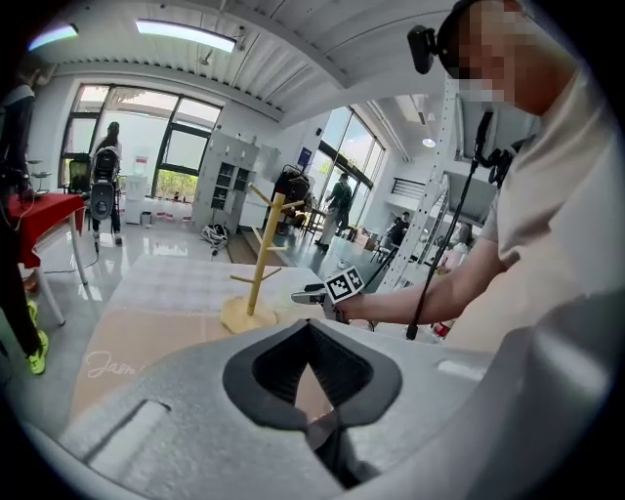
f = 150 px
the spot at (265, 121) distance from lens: 2.4 meters
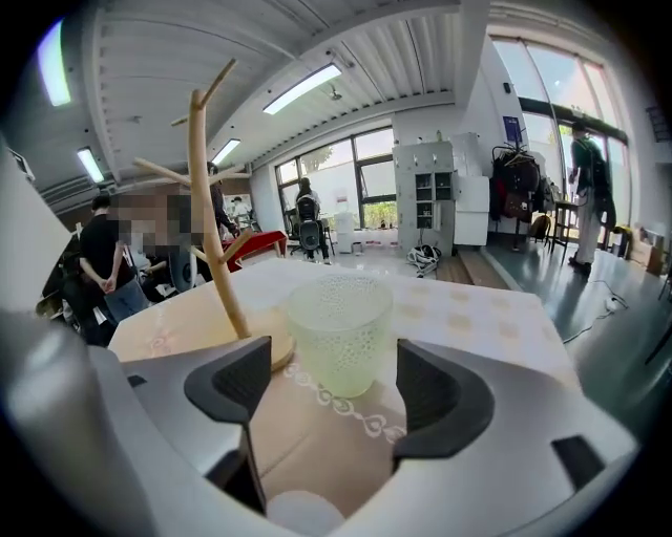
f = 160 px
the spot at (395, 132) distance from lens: 2.2 meters
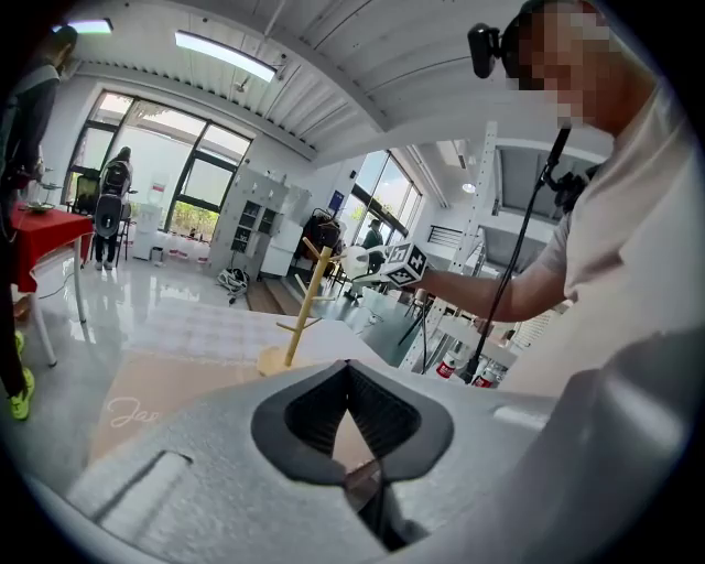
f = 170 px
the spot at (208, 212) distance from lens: 2.4 meters
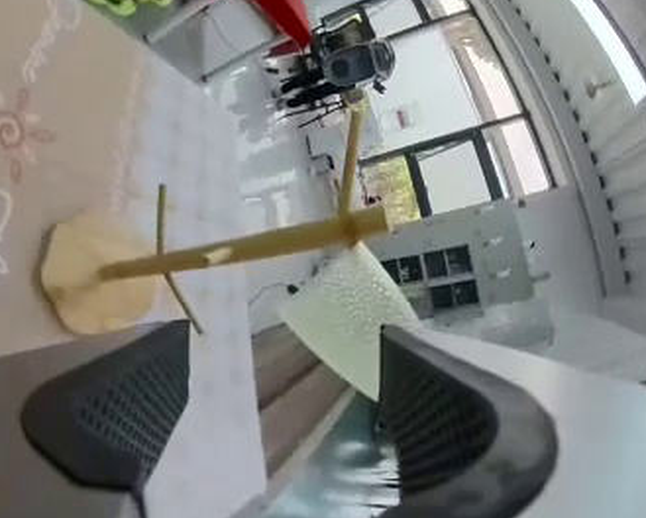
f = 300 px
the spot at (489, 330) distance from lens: 2.5 meters
